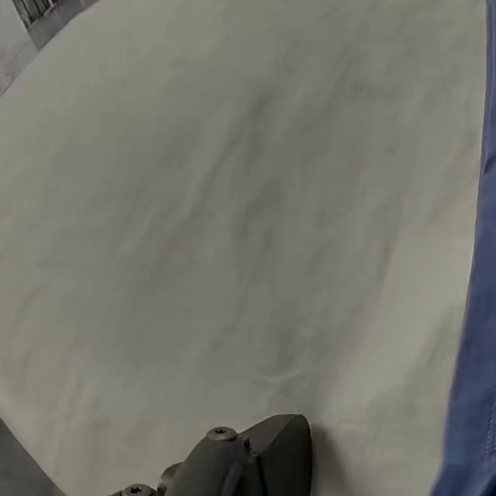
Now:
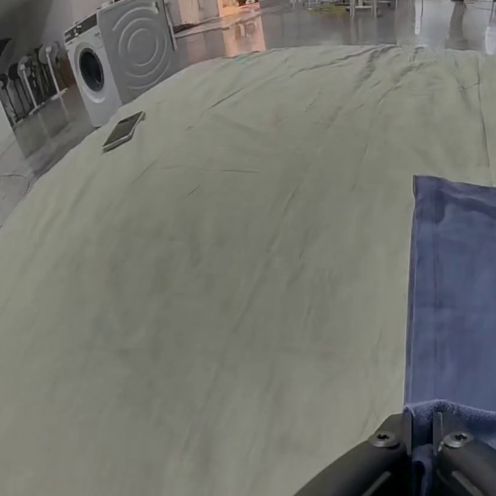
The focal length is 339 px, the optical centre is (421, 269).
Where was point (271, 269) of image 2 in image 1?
[347, 2]
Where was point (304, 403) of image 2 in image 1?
[380, 71]
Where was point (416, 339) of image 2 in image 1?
[495, 47]
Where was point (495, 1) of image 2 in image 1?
out of view
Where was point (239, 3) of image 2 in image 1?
out of view
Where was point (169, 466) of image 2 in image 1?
[205, 132]
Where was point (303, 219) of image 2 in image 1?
out of view
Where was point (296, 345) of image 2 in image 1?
[374, 39]
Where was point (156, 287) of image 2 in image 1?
[219, 24]
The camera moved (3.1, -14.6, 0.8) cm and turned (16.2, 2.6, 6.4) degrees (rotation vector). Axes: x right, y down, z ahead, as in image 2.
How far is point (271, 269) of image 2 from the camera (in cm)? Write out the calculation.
Same point in image 1: (347, 2)
Lens distortion: too large to triangulate
Estimated depth ~ 26.7 cm
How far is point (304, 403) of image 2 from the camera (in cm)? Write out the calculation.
Same point in image 1: (380, 71)
Lens distortion: too large to triangulate
Estimated depth ~ 19.8 cm
